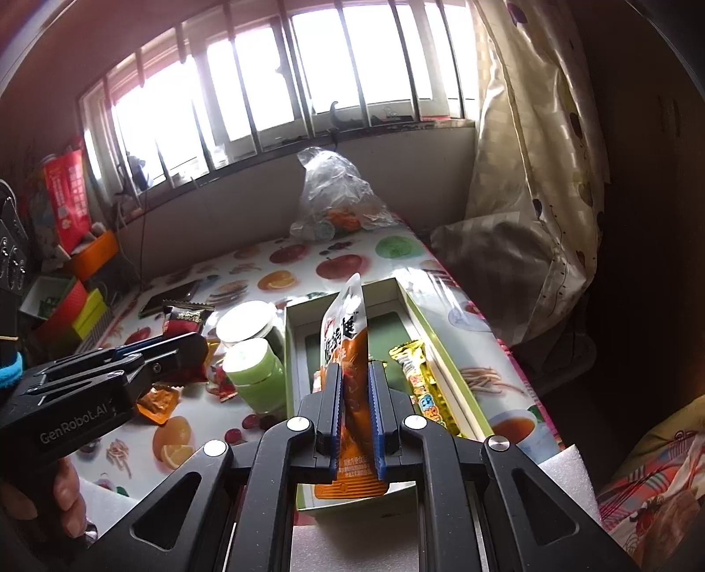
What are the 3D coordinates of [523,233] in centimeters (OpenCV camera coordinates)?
(38.3, -14.8, 50.6)

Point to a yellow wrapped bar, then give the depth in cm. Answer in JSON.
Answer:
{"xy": [419, 383], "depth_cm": 22.3}

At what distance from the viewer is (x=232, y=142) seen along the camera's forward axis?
1.930 feet

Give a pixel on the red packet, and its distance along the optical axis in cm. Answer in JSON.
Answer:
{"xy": [185, 318], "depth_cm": 14.3}

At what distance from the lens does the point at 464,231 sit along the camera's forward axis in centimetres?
61.6

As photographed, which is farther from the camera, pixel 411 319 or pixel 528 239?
pixel 528 239

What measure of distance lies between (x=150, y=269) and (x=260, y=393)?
0.701m

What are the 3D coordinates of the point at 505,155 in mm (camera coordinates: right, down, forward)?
(394, -369, 540)

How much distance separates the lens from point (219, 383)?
0.937 ft

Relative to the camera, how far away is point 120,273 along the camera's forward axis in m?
0.628

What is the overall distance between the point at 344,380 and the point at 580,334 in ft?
2.307

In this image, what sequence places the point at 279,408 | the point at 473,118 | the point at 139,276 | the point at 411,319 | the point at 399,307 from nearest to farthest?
the point at 279,408 < the point at 411,319 < the point at 399,307 < the point at 473,118 < the point at 139,276

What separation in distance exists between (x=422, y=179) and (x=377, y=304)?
0.470m

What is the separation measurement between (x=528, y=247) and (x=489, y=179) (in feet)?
0.699

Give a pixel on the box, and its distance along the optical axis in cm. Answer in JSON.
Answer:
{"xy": [389, 305], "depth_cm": 34.9}

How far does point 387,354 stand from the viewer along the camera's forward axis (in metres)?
0.285

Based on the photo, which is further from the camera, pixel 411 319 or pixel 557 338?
pixel 557 338

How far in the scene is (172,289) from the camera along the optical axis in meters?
0.547

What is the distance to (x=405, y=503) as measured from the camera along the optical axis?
15.8 cm

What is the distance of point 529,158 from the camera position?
1.382ft
